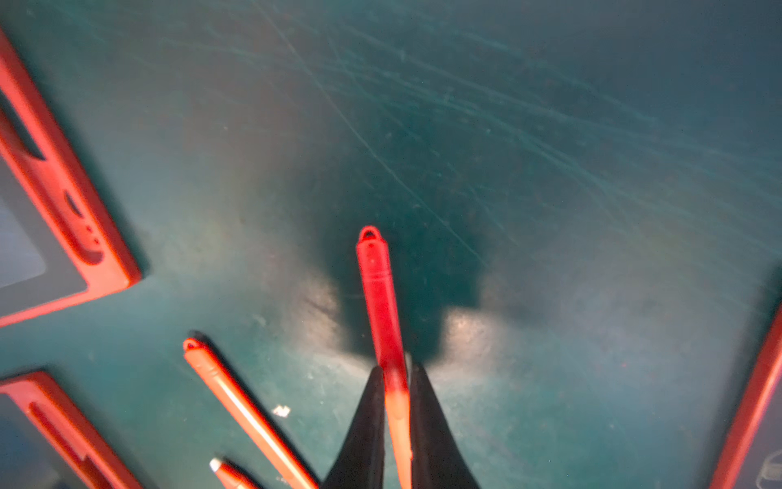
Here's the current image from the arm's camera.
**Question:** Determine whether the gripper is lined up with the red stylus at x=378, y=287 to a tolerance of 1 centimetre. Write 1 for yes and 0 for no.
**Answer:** 0

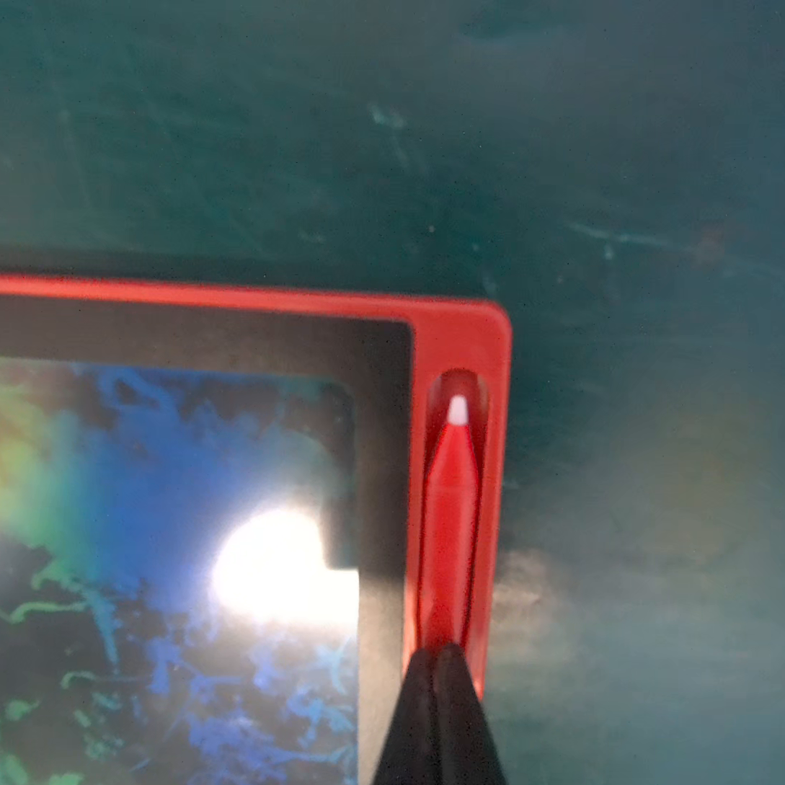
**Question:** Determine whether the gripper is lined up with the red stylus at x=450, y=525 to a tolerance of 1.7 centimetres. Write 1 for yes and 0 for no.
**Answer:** 0

